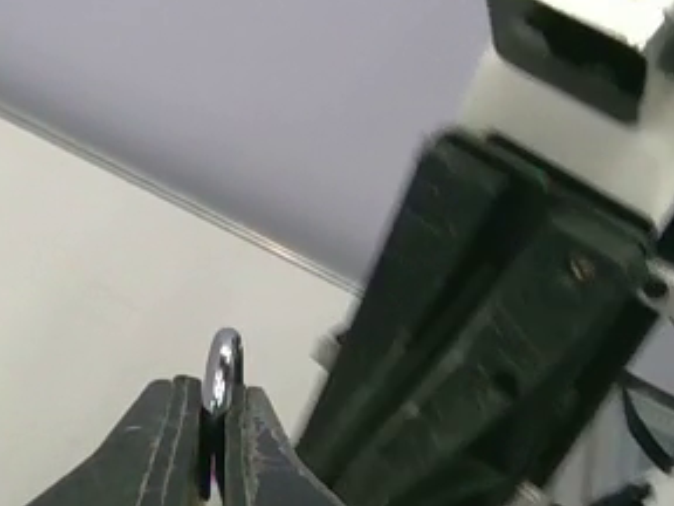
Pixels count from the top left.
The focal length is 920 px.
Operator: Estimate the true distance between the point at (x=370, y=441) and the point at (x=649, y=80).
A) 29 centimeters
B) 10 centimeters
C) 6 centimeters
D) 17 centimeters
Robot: B
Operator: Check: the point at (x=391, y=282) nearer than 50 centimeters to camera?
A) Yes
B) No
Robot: A
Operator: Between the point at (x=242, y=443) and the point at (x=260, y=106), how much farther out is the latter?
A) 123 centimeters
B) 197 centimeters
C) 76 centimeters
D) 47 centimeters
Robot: C
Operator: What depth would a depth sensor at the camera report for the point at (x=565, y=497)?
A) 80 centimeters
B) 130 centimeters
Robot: A
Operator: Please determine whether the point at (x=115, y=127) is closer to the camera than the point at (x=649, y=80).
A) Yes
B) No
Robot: B
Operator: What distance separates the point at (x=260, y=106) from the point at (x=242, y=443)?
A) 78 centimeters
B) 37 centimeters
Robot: A
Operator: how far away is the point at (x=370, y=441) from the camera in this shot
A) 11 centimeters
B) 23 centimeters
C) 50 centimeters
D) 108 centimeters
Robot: B
